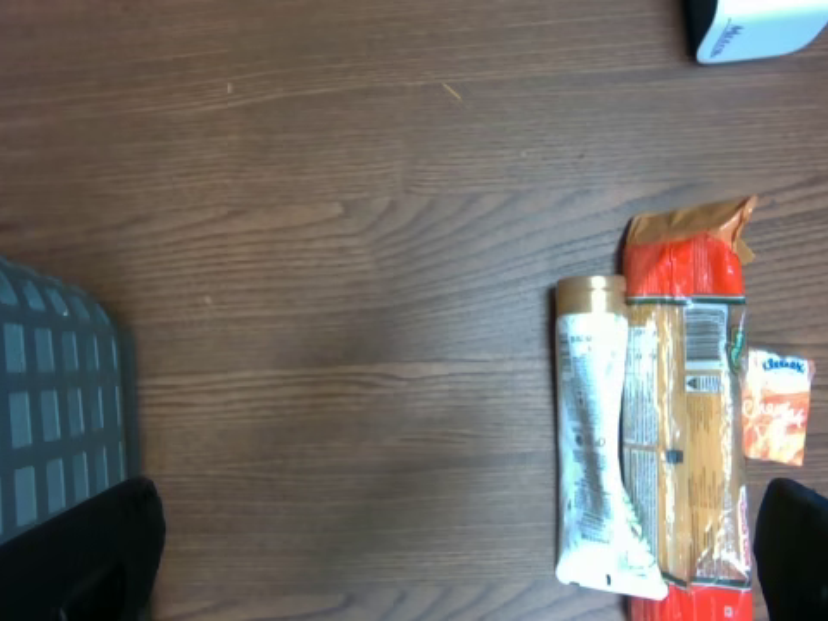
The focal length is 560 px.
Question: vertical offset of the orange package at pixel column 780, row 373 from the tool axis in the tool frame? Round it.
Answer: Go 0.13 m down.

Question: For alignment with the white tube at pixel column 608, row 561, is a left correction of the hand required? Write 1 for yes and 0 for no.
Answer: 0

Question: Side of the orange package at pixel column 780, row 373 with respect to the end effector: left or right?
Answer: Right for the orange package at pixel column 780, row 373.

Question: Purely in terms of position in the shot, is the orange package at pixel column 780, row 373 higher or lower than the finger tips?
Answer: In the shot, the orange package at pixel column 780, row 373 appears higher than the finger tips.

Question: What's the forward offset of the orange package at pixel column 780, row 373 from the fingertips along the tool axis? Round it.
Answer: Approximately 0.25 m.

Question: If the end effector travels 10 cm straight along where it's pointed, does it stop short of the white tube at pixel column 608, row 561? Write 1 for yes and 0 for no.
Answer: 1

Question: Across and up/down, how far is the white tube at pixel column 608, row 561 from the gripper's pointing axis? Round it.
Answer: You'd move 0.10 m right and 0.23 m down.

